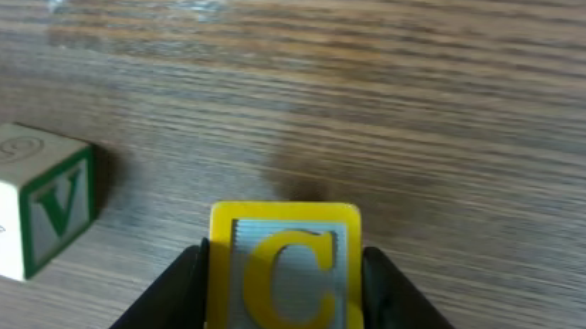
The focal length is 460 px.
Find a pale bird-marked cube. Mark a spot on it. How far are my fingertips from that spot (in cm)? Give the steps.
Where the fingertips would meet: pixel (284, 268), depth ~ 9.5 cm
Pale bird-marked cube: pixel (7, 180), depth ~ 11.2 cm
Ahead = object depth - fingertip depth = 11.2 - 9.5 = 1.7 cm
Right of the fingertips ~ -6.8 cm
Down from the fingertips ~ -1.5 cm
Straight-line distance = sqrt(ahead**2 + right**2 + down**2) = sqrt(1.7**2 + (-6.8)**2 + (-1.5)**2) = 7.2 cm
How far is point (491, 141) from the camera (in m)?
0.107
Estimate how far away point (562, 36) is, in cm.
9.7
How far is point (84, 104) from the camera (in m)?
0.133
